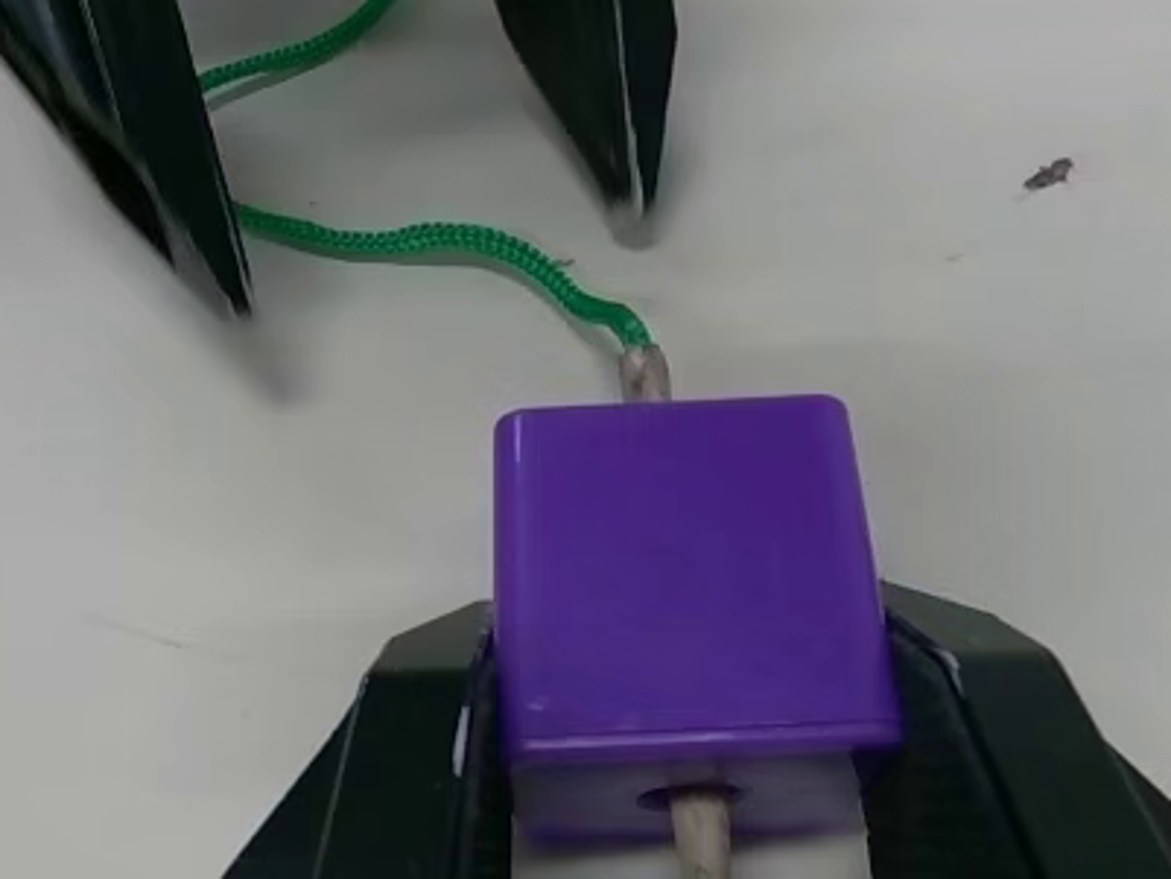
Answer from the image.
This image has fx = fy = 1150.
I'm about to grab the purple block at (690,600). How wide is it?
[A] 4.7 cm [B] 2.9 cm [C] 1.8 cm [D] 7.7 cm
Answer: B
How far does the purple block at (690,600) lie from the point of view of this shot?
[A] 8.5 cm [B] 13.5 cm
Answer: A
